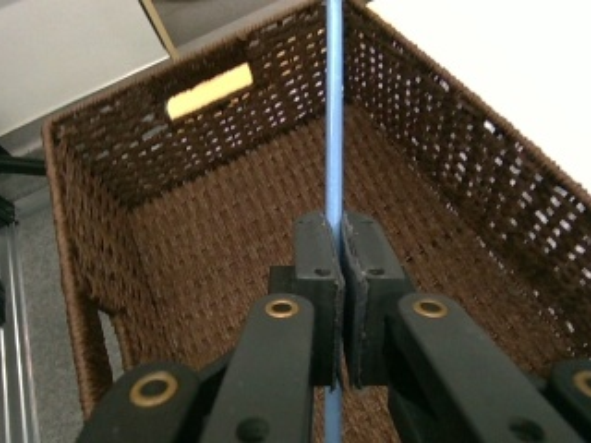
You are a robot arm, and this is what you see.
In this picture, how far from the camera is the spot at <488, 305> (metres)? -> I'd estimate 0.283 m.
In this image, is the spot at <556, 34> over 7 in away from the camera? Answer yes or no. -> Yes
